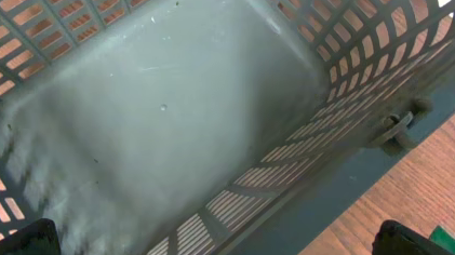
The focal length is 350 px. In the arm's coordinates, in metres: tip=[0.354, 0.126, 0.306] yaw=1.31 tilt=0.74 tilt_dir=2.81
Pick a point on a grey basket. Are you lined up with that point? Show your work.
Grey basket: at (151, 142)
Where the gripper would land if lowered vertically: (195, 224)
Error right in the picture ≈ -0.049 m
Error up in the picture ≈ 0.087 m
Picture right, in the arm's axes = (cos(yaw), sin(yaw)) = (cos(1.31), sin(1.31)) = (0.258, 0.966)
Picture up, in the arm's axes = (-sin(yaw), cos(yaw)) = (-0.966, 0.258)
Move = error right × picture right + error up × picture up = -0.049 × (0.258, 0.966) + 0.087 × (-0.966, 0.258) = (-0.097, -0.025) m
New position = tip + move = (0.354, 0.126) + (-0.097, -0.025) = (0.257, 0.101) m
Length of the move = √((-0.097)² + (-0.025)²) = 0.100 m
Lined up (within 0.02 m)? 0.100 ≥ 0.02, so no
